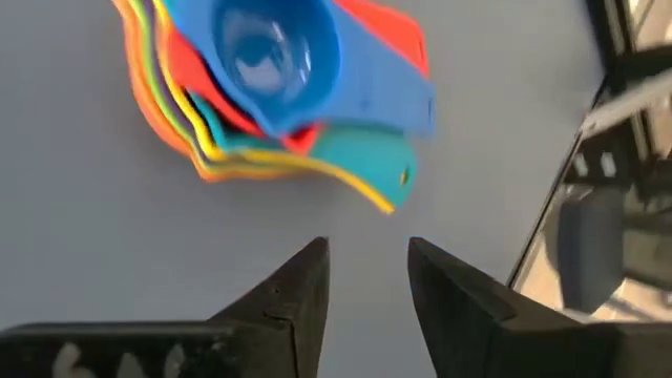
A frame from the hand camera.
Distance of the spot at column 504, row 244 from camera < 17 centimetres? nope
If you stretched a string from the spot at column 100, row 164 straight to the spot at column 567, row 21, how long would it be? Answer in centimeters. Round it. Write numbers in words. forty-seven centimetres
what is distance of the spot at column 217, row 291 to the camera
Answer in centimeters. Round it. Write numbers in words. eighteen centimetres
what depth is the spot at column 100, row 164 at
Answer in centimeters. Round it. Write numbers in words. fifteen centimetres
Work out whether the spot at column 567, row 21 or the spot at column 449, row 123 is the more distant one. the spot at column 567, row 21
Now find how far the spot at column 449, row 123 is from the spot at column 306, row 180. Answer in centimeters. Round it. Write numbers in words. fourteen centimetres
